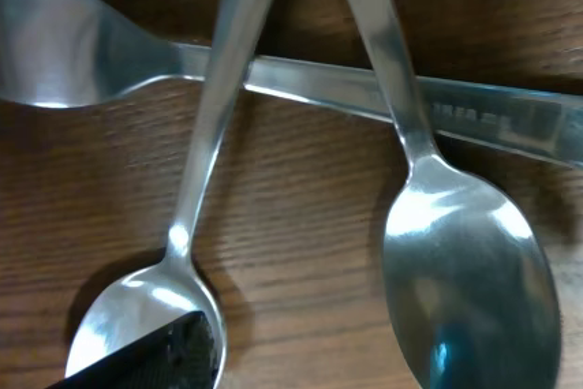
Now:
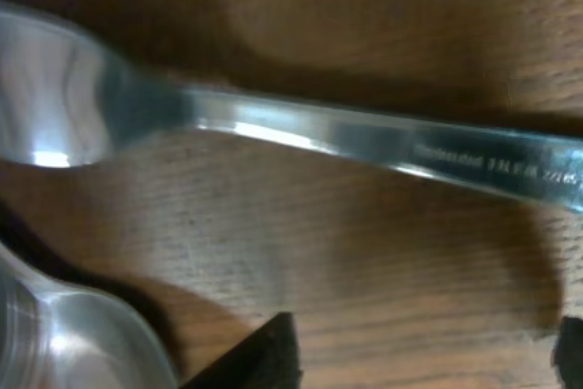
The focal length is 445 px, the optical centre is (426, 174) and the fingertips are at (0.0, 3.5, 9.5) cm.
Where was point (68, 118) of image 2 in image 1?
[68, 65]
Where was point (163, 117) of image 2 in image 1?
[154, 67]
